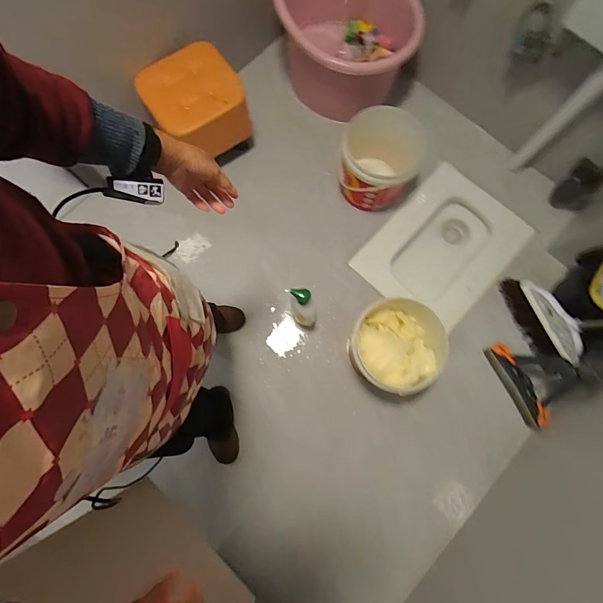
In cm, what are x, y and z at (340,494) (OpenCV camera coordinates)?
(12.0, 59.3, 109.5)

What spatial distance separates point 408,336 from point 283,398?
0.473 metres

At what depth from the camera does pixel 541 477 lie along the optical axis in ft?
3.400

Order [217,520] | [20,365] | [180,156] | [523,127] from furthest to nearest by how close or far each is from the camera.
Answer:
[523,127], [217,520], [180,156], [20,365]

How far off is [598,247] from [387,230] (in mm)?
628

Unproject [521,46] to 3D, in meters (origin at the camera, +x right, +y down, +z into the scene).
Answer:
(0.633, -0.732, 1.022)

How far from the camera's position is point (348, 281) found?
125.7 centimetres

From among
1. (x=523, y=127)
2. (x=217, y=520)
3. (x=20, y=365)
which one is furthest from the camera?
(x=523, y=127)

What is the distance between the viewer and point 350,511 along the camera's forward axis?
106.6 centimetres

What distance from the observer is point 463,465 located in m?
1.058

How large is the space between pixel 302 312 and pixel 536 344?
787mm

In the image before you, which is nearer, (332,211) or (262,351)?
(262,351)

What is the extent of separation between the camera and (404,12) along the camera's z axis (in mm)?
1241

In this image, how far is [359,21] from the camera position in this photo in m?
1.318

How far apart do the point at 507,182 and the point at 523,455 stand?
3.239 feet

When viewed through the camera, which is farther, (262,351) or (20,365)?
(262,351)

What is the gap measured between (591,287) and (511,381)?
0.359 meters

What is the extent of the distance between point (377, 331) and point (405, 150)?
641 millimetres

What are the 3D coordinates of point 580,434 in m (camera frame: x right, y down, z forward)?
(0.813, 0.387, 1.034)

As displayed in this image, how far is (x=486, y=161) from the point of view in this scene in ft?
4.645

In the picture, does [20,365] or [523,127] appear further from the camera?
[523,127]

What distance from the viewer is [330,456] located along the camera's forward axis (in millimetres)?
1157

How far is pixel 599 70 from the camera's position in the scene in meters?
0.942
